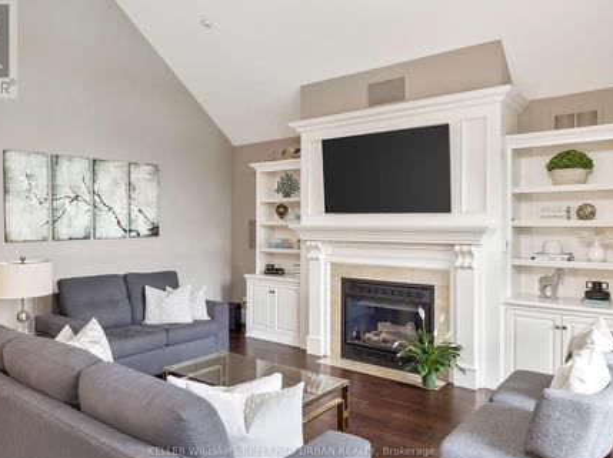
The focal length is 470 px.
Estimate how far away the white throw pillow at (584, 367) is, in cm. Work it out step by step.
Endpoints: (552, 378), (611, 378)
Actual size ≈ 25.8 cm
Size in the image = 611 - 552 = 59 px
Distance from the camera = focal length · actual size / size in the image = 470 · 25.8 / 59 = 205.5 cm
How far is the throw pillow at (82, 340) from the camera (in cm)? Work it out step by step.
Endpoints: (56, 336), (113, 360)
Actual size ≈ 35.9 cm
Size in the image = √((113 - 56)² + (360 - 336)²) = 62 px
Distance from the camera = focal length · actual size / size in the image = 470 · 35.9 / 62 = 272.1 cm
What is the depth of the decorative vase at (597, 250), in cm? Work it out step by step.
Endpoints: (596, 238), (596, 262)
Actual size ≈ 19.8 cm
Size in the image = 262 - 238 = 24 px
Distance from the camera = focal length · actual size / size in the image = 470 · 19.8 / 24 = 387.8 cm
